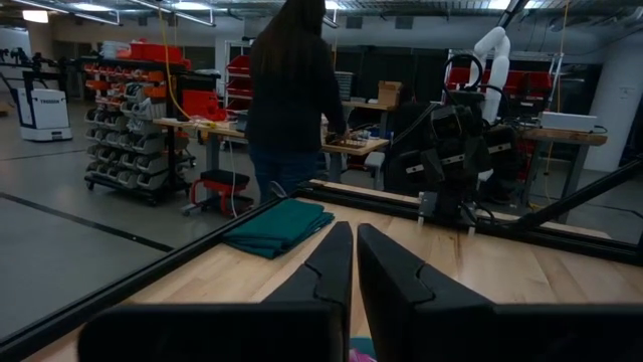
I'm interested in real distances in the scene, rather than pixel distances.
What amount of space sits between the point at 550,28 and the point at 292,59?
16.754ft

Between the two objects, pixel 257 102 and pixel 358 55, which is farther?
pixel 358 55

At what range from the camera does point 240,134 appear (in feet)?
8.674

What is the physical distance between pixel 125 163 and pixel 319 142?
8.138 feet

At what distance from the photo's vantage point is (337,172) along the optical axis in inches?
102.42

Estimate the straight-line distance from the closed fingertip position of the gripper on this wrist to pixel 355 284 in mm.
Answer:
378

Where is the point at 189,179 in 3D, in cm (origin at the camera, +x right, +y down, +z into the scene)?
(-149.5, -5.0, 361.1)

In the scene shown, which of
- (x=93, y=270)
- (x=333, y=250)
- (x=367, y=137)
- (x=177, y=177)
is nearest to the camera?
(x=333, y=250)

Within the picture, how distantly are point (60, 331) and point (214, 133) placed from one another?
2588 mm

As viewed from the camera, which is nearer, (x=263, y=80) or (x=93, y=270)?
(x=263, y=80)

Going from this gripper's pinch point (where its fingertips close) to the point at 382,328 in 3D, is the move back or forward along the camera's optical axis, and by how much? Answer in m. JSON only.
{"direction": "back", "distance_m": 0.031}

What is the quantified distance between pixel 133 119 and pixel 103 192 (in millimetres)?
925

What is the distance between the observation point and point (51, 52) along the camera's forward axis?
5.581 m

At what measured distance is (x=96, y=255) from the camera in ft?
7.288

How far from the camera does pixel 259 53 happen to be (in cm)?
158.3

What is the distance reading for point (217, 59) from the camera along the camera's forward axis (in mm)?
5461

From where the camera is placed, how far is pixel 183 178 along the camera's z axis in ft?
11.637

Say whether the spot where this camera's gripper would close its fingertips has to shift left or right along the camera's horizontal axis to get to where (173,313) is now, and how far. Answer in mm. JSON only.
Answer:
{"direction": "left", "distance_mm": 26}

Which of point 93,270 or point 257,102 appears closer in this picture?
point 257,102

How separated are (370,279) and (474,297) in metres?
0.032

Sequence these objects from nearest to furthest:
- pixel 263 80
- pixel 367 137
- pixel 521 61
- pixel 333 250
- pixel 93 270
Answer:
pixel 333 250, pixel 263 80, pixel 93 270, pixel 367 137, pixel 521 61

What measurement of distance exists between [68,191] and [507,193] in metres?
4.395

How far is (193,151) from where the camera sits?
4.039m

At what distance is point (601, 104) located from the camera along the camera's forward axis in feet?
15.393

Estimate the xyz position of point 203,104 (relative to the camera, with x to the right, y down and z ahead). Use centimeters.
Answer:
(-115.3, -76.5, 310.9)

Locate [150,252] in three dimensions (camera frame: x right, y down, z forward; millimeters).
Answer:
(-1252, 497, 2332)

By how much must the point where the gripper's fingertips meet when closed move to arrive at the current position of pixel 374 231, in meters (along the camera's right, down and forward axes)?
(0.005, -0.005, -0.011)
